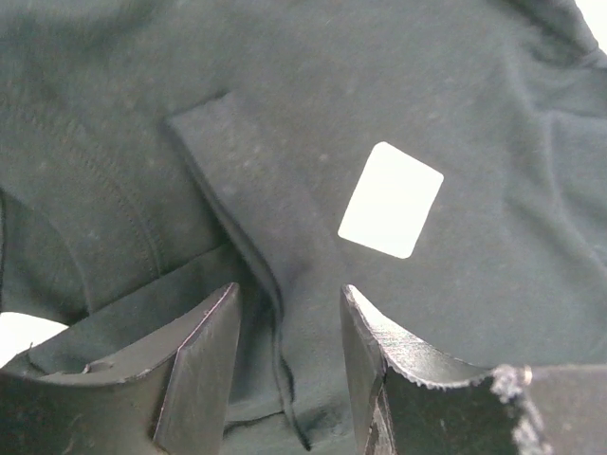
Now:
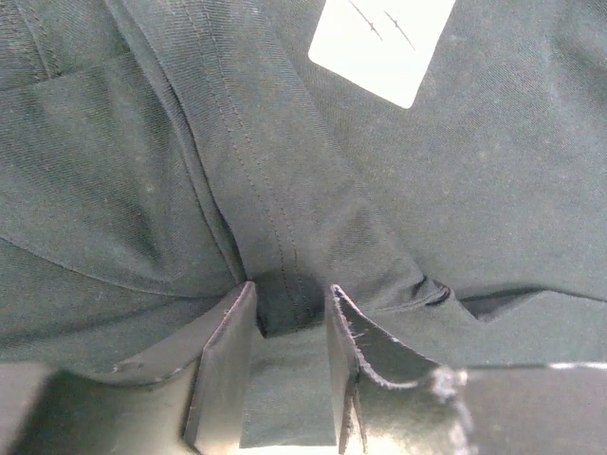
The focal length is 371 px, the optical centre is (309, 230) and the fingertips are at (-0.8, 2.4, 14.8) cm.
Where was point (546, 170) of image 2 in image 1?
[502, 284]
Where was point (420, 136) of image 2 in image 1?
[414, 275]
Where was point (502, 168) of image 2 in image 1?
[471, 288]
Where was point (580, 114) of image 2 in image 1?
[524, 244]
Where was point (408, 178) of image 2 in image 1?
[405, 305]
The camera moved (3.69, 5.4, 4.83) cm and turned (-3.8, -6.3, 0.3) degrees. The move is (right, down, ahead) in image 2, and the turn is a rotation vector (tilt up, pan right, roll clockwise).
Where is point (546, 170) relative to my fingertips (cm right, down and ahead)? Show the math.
Same point in image 1: (502, 284)
Lens distortion: small
Without the rotation = (502, 284) rotated by (3.8, 6.3, -0.3) degrees = (556, 261)
Parallax in y = 261 − 170 = 91 px
Pixels from centre = 261 − 230 = 31 px
Depth = (focal length × move down − pixels from centre × move ahead) ÷ parallax = (371 × 5.4 − 31 × 4.83) ÷ 91 = (2003.4 − 149.73) ÷ 91 = 1853.67 ÷ 91 = 20.4 cm
Right of the camera ≈ 13.3 cm
Down from the camera ≈ -3.4 cm
From the fingertips = (right, down, depth) − fingertips = (13.3, -3.4, 20.4) − (-0.8, 2.4, 14.8) = (14.1, -5.8, 5.6) cm
Is that point where the fingertips would close? no
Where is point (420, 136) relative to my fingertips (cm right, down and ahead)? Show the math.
Same point in image 1: (414, 275)
Lens distortion: small
Without the rotation = (414, 275) rotated by (3.8, 6.3, -0.3) degrees = (459, 251)
Parallax in y = 251 − 136 = 115 px
Pixels from centre = 251 − 230 = 21 px
Depth = (focal length × move down − pixels from centre × move ahead) ÷ parallax = (371 × 5.4 − 21 × 4.83) ÷ 115 = (2003.4 − 101.43) ÷ 115 = 1901.97 ÷ 115 = 16.5 cm
Right of the camera = (x − centre x) × depth ÷ focal length = (420 − 309) × 16.5 ÷ 371 = 4.9 cm
Down from the camera = (y − centre y) × depth ÷ focal length = (136 − 230) × 16.5 ÷ 371 = -4.2 cm
From the fingertips = (right, down, depth) − fingertips = (4.9, -4.2, 16.5) − (-0.8, 2.4, 14.8) = (5.7, -6.6, 1.7) cm
Is that point where the fingertips would close? no
